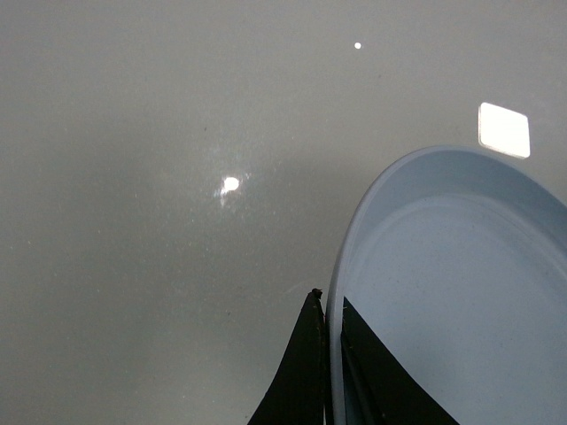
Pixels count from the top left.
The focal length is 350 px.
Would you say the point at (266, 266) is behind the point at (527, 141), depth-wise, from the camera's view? No.
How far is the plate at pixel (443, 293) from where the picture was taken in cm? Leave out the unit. 14.4
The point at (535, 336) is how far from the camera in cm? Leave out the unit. 15.8
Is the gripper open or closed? Closed, or nearly closed
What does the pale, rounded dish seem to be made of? Probably plastic
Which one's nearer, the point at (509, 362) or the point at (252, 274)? point at (509, 362)
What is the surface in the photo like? It is a plain, smooth grey surface with a slight shine that reflects some lights.
